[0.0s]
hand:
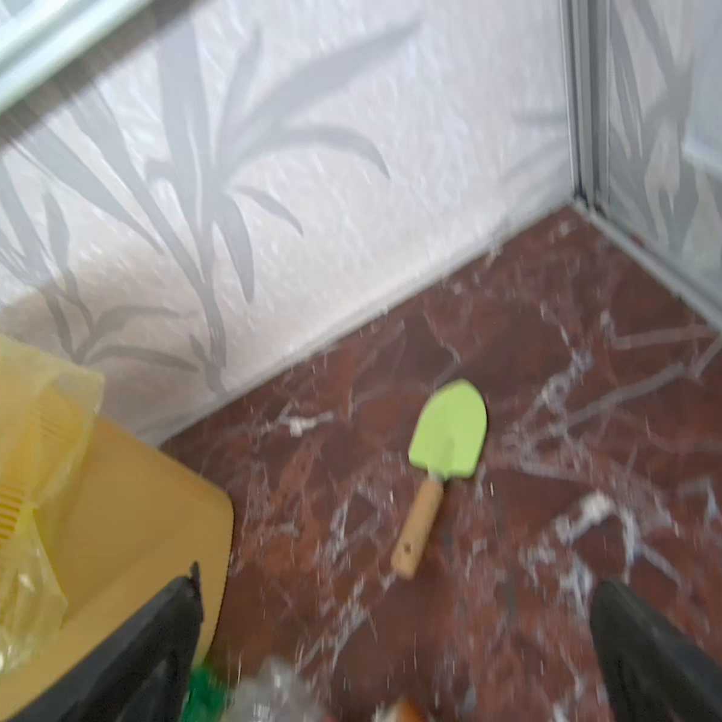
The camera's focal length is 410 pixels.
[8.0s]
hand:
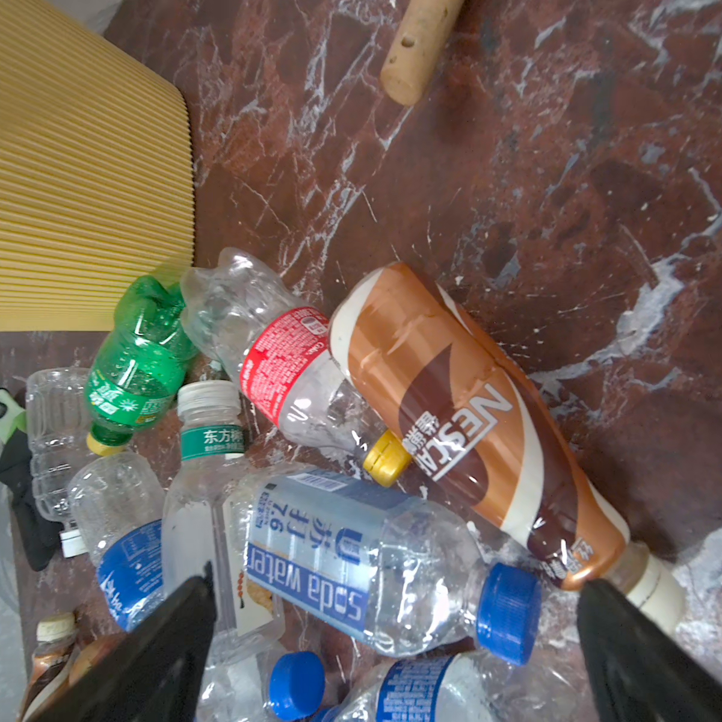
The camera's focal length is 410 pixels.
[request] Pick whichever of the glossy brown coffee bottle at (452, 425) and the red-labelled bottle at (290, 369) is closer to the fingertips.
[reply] Closest is the glossy brown coffee bottle.
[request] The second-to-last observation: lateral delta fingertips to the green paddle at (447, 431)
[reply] Close to 6.2 cm right.
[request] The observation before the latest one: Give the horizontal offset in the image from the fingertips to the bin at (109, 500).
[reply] Just about 23.1 cm left.
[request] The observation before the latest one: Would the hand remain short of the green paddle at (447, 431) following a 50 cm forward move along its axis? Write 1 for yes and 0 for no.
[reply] 0
